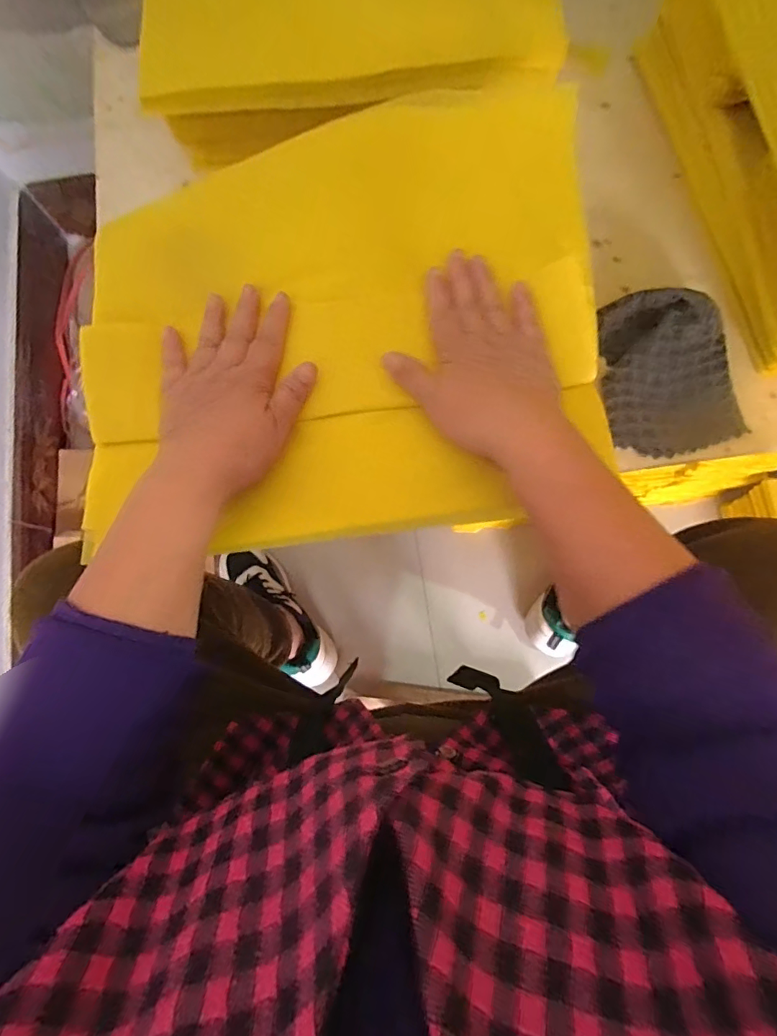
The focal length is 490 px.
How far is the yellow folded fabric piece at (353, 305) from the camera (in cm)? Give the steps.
Opposite edges: (84, 335), (596, 335)
Real span ~ 38.2 cm
Span in the image = 596 - 84 = 512 px
Distance from the camera = focal length * real span / span in the image = 490 * 38.2 / 512 = 36.6 cm
